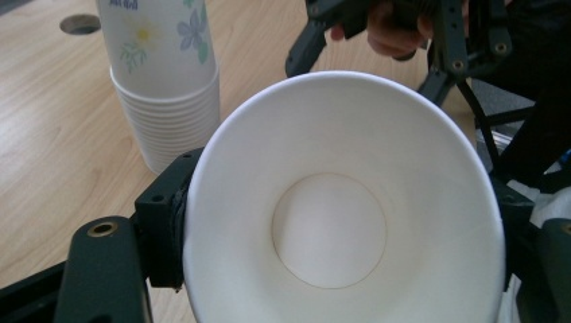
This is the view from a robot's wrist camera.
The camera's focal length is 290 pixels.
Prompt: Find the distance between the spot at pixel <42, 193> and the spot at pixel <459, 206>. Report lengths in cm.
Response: 29.4cm

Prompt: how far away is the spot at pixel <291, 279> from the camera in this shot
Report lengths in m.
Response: 0.110m

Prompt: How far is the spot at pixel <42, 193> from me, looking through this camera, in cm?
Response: 23.7cm

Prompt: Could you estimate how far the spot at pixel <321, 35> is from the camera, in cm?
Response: 18.2cm

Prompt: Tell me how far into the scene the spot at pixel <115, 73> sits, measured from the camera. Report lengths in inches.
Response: 7.3in

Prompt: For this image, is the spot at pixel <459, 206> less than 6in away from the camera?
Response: yep

